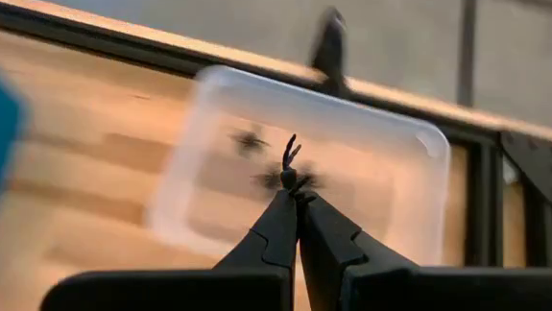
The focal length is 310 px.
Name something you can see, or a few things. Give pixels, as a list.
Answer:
- clear bin [409,151]
- tiny black spider [290,174]

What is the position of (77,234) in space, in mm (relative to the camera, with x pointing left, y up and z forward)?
(159, -63, 245)

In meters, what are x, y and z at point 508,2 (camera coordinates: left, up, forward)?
(-1.174, 0.774, 1.564)

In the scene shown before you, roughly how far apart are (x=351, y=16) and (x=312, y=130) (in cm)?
133.7

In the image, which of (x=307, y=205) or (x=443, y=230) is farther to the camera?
(x=443, y=230)

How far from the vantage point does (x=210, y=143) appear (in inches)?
10.89

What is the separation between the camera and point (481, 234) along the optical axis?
26.1 centimetres

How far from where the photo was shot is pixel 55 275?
235 millimetres

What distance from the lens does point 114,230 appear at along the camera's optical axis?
0.248m

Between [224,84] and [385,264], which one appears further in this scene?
[224,84]

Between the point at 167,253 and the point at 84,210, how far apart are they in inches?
3.04

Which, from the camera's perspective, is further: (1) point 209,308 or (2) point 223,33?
(2) point 223,33

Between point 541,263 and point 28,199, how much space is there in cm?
42.1

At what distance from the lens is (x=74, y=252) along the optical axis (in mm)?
241

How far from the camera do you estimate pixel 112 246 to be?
24.5cm

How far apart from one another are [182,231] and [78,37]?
0.207m

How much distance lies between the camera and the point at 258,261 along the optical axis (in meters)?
0.061

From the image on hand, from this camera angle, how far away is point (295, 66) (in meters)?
0.300
